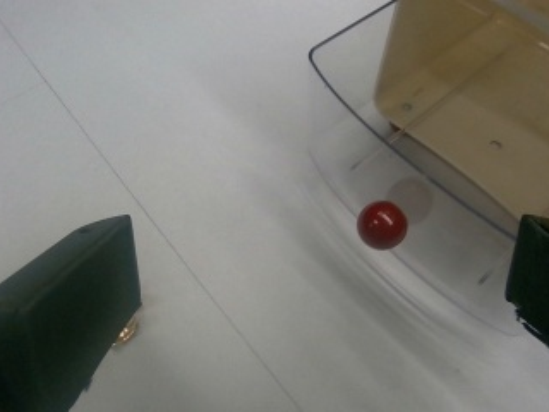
1. Camera-to-pixel (43, 201) range? Roughly is fine.
About 21 cm.
2. Give me the range from the camera to pixel (72, 81). Roughly is fine.
Somewhere near 26 cm.
3. How far is pixel (222, 318) from me, looking through this camera? Roughly is fine.
About 17 cm from the camera.
4. Who is nearer to the camera, pixel (199, 114) or pixel (465, 150)?
It looks like pixel (465, 150) is nearer.
